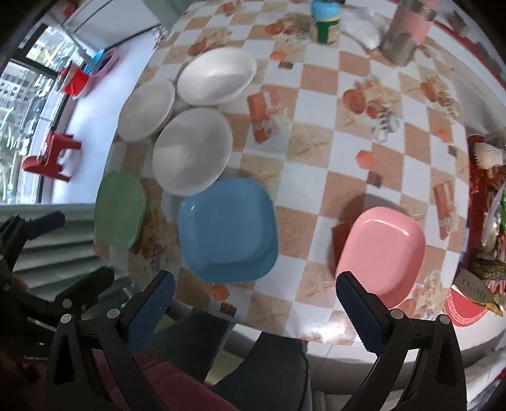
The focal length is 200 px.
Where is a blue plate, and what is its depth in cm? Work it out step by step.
Position in the image: (227, 223)
Endpoints: (222, 180), (233, 282)
Apparent span = sqrt((233 - 222)**2 + (282 - 180)**2) = 103 px
True span ~ 14.8 cm
Depth = focal length * true span / apparent span = 200 * 14.8 / 103 = 28.7 cm
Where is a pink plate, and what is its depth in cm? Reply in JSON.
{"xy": [383, 250], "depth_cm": 24.0}
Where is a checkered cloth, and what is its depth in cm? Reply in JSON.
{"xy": [317, 181], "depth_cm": 26.1}
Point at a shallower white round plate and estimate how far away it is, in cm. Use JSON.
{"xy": [146, 112], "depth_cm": 30.2}
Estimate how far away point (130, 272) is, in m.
0.314
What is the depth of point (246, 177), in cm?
27.8
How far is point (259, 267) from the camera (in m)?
0.265
